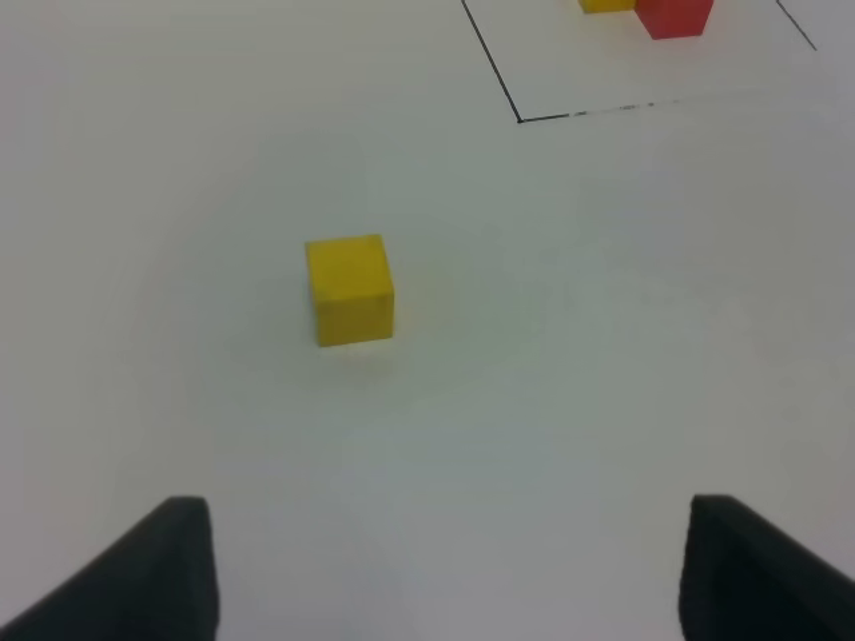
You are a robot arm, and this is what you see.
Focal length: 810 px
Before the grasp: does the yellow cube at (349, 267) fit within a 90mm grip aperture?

yes

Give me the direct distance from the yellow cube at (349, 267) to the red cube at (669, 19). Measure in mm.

347mm

